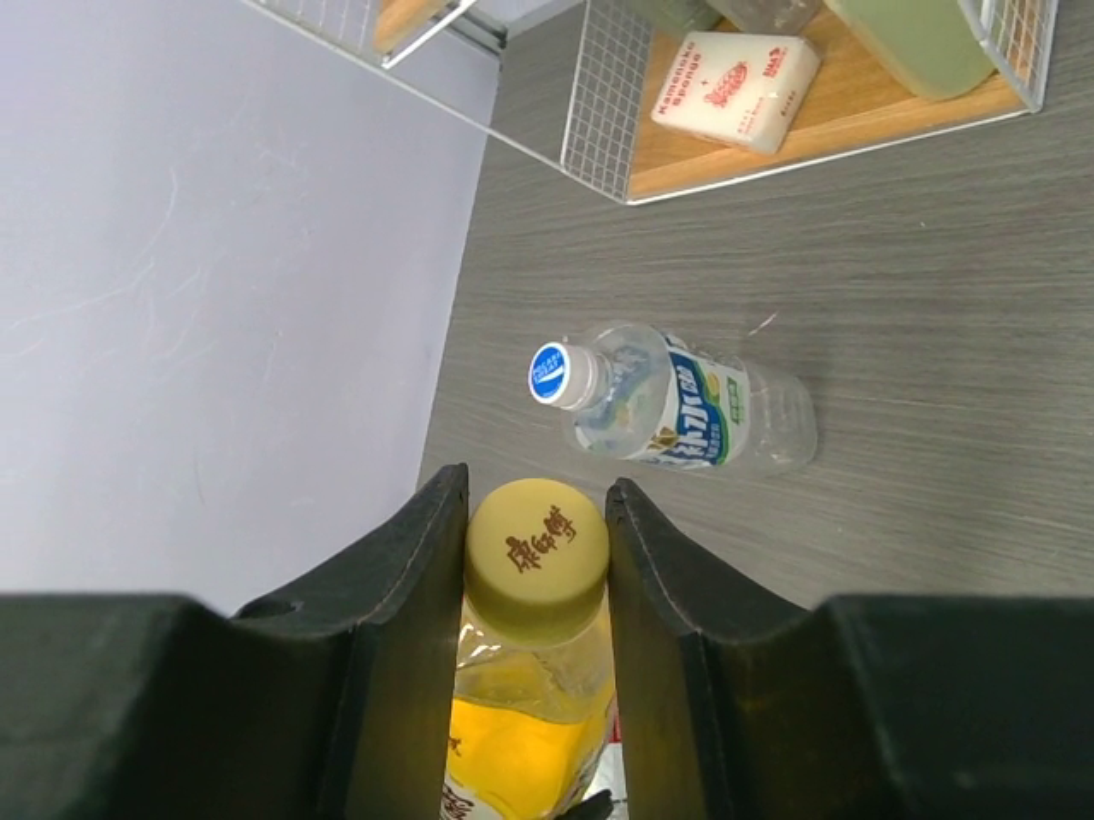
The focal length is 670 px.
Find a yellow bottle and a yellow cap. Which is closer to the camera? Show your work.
Yellow bottle: at (534, 704), depth ≈ 16.3 cm
Yellow cap: at (537, 533), depth ≈ 13.0 cm
Compare the depths: 13.0 < 16.3
Closer to the camera: yellow cap
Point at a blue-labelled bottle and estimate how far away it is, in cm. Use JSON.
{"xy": [636, 393], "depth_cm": 32.0}
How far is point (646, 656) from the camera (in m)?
0.09
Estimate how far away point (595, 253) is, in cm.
60.5
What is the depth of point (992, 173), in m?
0.36
